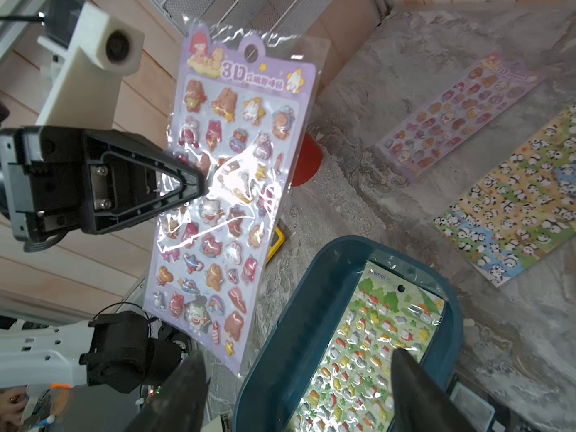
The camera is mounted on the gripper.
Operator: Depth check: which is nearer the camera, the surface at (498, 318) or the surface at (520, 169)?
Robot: surface at (498, 318)
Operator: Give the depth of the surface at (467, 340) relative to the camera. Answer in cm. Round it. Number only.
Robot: 26
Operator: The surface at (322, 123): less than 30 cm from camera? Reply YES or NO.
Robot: NO
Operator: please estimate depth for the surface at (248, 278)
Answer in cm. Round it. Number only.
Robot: 19
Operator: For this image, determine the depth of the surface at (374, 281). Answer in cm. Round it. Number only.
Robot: 34
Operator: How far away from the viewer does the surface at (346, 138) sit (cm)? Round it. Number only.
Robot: 50
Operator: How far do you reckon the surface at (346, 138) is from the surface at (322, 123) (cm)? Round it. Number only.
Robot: 9
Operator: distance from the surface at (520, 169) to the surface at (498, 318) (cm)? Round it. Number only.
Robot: 15
